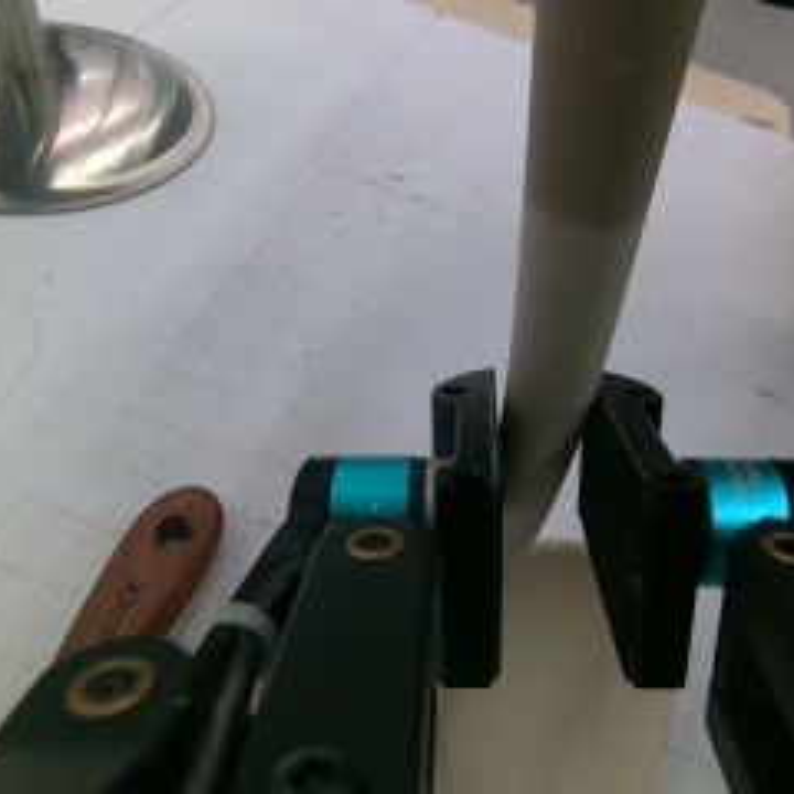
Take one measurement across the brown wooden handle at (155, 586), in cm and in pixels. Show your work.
Physical size ≈ 2.3 cm
Opposite edges: (112, 560), (185, 605)
Size in the image = √((185 - 112)² + (605 - 560)²) = 86 px
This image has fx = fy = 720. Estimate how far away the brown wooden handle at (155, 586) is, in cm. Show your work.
Depth = focal length · physical size / size in the image = 720 · 2.3 / 86 = 19.3 cm
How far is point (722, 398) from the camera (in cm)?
29.1
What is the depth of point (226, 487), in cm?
22.2
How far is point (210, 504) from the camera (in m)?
0.202
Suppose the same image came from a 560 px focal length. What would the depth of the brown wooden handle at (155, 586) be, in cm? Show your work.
Depth = focal length · physical size / size in the image = 560 · 2.3 / 86 = 15.0 cm
